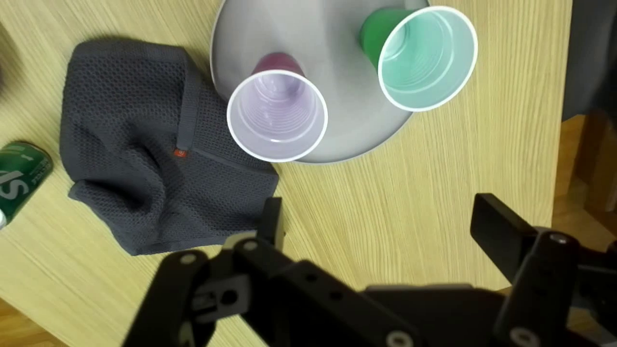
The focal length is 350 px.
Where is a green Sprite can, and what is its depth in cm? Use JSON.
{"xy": [21, 175], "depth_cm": 39.6}
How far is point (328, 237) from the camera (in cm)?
57.0
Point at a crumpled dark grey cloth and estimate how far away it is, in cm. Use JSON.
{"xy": [130, 111], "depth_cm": 38.3}
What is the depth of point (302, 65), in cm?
42.0
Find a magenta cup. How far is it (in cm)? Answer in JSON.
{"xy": [277, 115], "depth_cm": 42.5}
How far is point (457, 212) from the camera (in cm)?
57.2
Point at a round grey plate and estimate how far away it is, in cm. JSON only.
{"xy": [337, 115], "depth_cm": 45.7}
